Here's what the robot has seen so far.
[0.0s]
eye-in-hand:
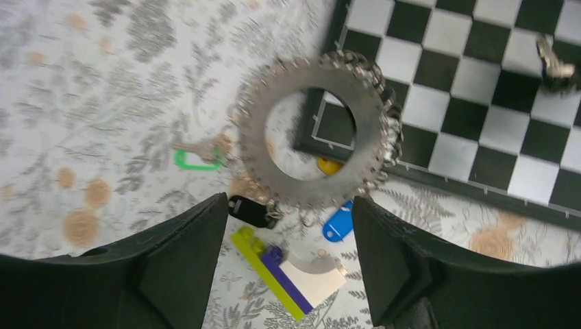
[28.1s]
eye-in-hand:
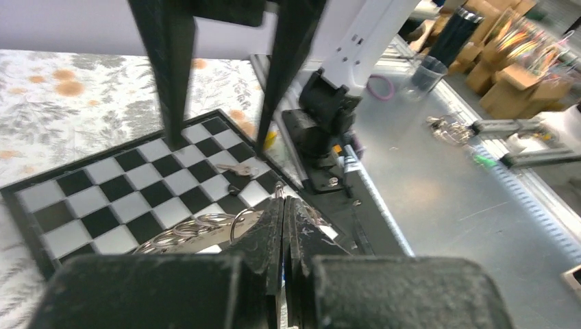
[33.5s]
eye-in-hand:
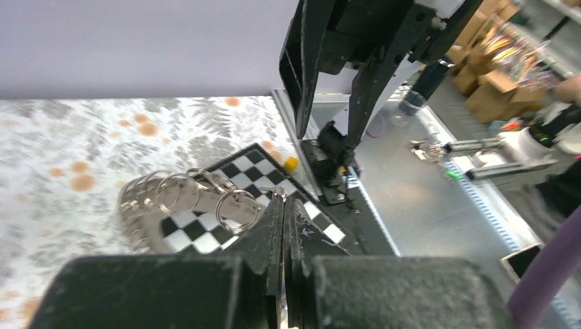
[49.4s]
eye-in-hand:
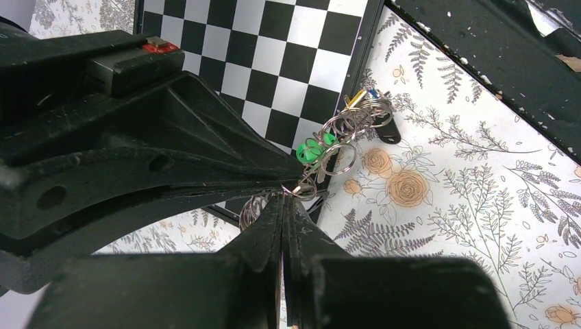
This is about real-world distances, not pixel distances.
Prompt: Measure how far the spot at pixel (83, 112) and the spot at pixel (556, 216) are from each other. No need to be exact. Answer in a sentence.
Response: I'd say 345mm.

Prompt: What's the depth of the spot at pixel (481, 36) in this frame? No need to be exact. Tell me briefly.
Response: Looks like 253mm.

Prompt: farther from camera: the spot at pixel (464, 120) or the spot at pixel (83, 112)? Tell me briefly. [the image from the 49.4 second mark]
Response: the spot at pixel (464, 120)

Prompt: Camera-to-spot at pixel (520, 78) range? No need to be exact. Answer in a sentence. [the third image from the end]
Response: The depth is 2362mm.

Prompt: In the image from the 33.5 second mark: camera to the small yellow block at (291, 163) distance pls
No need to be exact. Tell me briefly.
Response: 705mm from the camera.

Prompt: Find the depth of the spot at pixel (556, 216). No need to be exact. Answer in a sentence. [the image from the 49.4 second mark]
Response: It's roughly 255mm from the lens.

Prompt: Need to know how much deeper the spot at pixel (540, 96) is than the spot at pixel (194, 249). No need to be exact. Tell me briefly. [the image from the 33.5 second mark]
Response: Something like 2171mm.

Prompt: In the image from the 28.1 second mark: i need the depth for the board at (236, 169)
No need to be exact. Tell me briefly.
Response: Approximately 450mm.

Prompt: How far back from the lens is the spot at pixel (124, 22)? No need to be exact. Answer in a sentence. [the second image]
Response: I'd estimate 572mm.

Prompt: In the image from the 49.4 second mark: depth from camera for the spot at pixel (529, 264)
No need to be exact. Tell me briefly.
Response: 270mm or so.

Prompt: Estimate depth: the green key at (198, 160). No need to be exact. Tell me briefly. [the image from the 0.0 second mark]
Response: Somewhere near 298mm.

